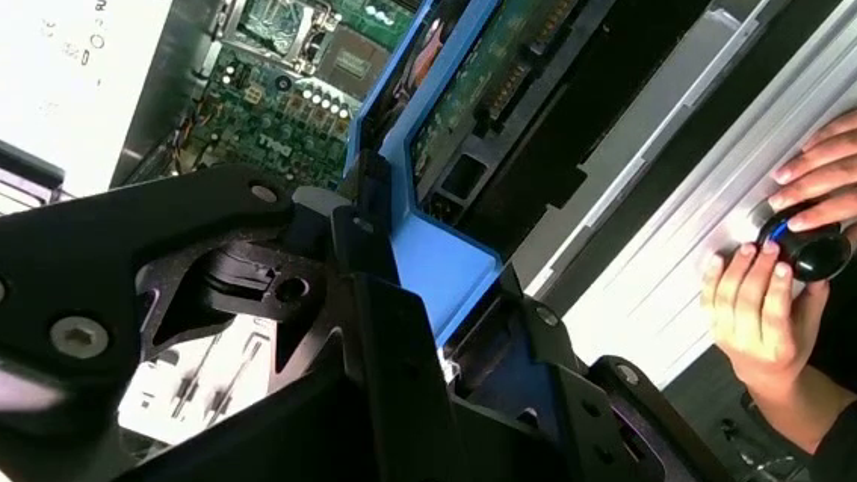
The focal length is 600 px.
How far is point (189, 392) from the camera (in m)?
0.60
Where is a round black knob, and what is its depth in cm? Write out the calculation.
Position in the image: (816, 253)
Endpoints: (775, 215), (840, 272)
Size in the image = √((840 − 775)² + (272 − 215)²) = 86 px
Physical size ≈ 6.6 cm
Distance = focal length × physical size ÷ size in the image = 600 × 6.6 ÷ 86 = 46.0 cm
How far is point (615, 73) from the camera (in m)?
0.11
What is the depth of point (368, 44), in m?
0.42
